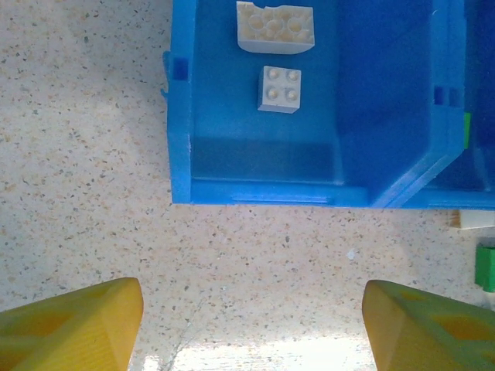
claw tip to the blue tray located at (x=375, y=131) distance = 18.3 cm.
claw tip to the green brick distance = 30.9 cm.
